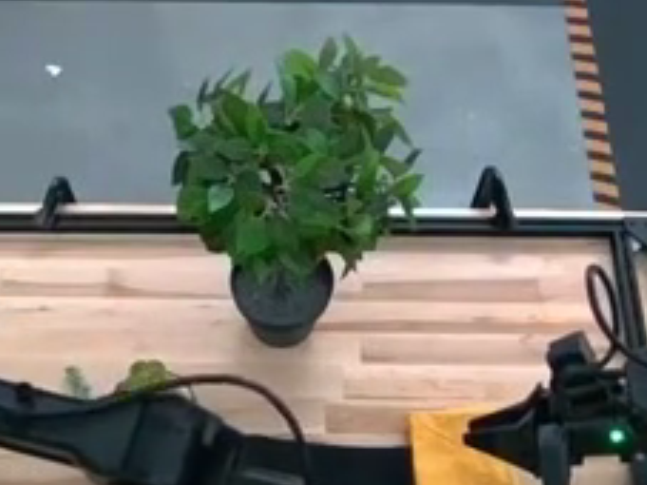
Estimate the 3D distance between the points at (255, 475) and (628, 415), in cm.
34.7
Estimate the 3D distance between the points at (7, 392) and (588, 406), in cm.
48.2
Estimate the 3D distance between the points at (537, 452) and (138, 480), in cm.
34.1
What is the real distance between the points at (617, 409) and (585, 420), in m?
0.03
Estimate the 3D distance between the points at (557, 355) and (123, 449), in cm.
39.7
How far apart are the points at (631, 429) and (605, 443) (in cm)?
2.5
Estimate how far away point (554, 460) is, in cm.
74.2
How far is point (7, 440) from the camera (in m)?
0.63
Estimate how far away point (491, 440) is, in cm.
82.8
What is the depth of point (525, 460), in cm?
81.3
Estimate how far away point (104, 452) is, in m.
0.59
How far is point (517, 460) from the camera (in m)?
0.82
